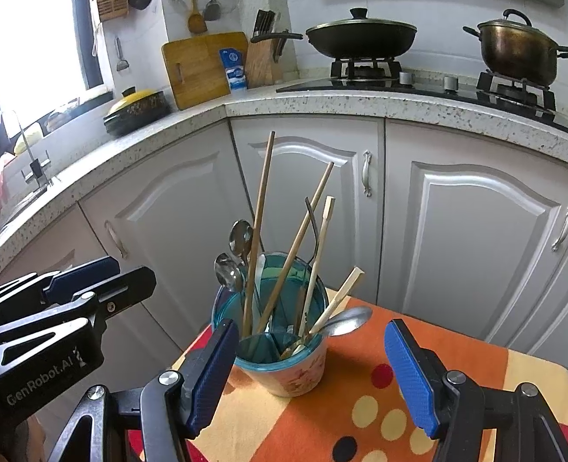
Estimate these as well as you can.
(1) What's the camera depth reading for the utensil cup @ column 281, row 364?
A. 429 mm
B. 215 mm
Solution: B
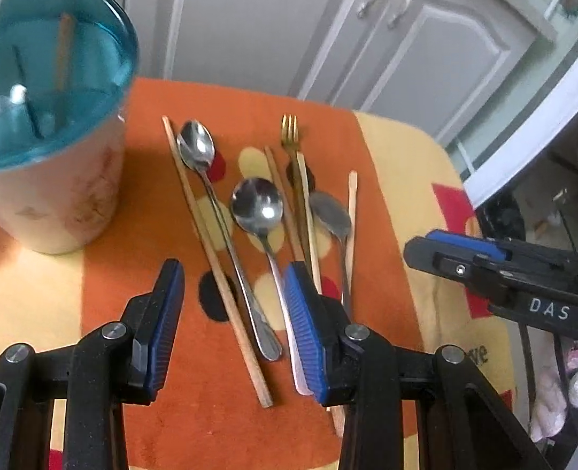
(2) What's the camera depth reading for the round-bowled spoon @ column 257, row 206?
A. 134 mm
B. 234 mm
Solution: B
